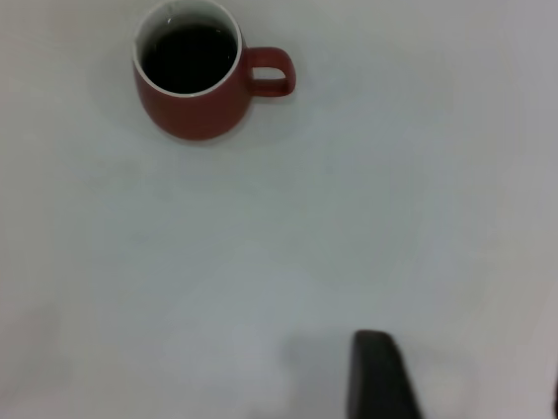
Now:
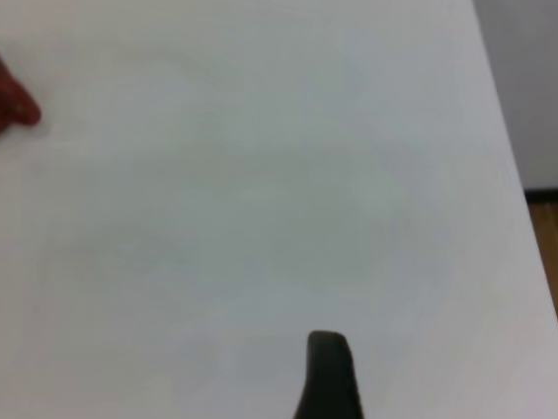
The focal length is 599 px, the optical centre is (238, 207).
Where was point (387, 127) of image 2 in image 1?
[476, 172]
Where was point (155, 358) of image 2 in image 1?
[171, 403]
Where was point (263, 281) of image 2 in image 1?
[298, 337]
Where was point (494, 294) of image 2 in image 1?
[548, 401]
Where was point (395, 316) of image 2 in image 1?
[435, 406]
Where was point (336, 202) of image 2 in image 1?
[397, 257]
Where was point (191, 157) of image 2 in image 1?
[242, 171]
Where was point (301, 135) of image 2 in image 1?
[373, 165]
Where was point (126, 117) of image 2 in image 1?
hidden
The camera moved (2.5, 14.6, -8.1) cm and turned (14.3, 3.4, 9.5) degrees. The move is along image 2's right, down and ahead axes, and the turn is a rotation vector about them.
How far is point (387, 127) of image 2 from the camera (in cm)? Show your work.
Match in image 1: (476, 172)
Lens distortion: small
With the camera's turn undone = (476, 172) rotated by (-14.3, -3.4, -9.5) degrees = (441, 286)
Shift in y = 286 − 127 = 159 px
Pixels from centre = 286 − 207 = 79 px
Depth = (focal length × move down − pixels from centre × move ahead) ÷ shift = (599 × 14.6 − 79 × (-8.1)) ÷ 159 = (8745.4 − (-639.9)) ÷ 159 = 9385.3 ÷ 159 = 59.0 cm
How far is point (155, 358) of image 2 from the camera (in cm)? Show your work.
Match in image 1: (171, 403)
Lens distortion: small
With the camera's turn undone = (171, 403) rotated by (-14.3, -3.4, -9.5) degrees = (175, 602)
Shift in y = 602 − 358 = 244 px
Pixels from centre = 602 − 207 = 395 px
Depth = (focal length × move down − pixels from centre × move ahead) ÷ shift = (599 × 14.6 − 395 × (-8.1)) ÷ 244 = (8745.4 − (-3199.5)) ÷ 244 = 11944.9 ÷ 244 = 49.0 cm
